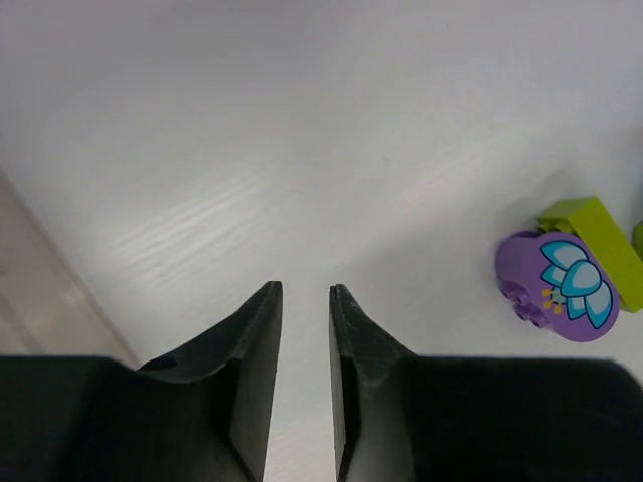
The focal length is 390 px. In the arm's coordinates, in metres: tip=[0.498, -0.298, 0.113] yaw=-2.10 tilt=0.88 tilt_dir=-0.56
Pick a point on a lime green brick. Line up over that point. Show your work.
Lime green brick: at (584, 216)
Where the gripper would land: (305, 275)
Gap right in the picture ≈ 0.144 m
Gap up in the picture ≈ 0.032 m
Picture right, in the arm's axes = (cos(yaw), sin(yaw)) = (cos(-2.10), sin(-2.10)) = (-0.505, -0.863)
Picture up, in the arm's axes = (-sin(yaw), cos(yaw)) = (0.863, -0.505)
Move = gap right × picture right + gap up × picture up = 0.144 × (-0.505, -0.863) + 0.032 × (0.863, -0.505) = (-0.045, -0.140) m
Target = tip + move = (0.498, -0.298) + (-0.045, -0.140) = (0.453, -0.438) m
Distance to move = √((-0.045)² + (-0.140)²) = 0.147 m
Lined up before the move (within 0.02 m)? 0.147 ≥ 0.02, so no
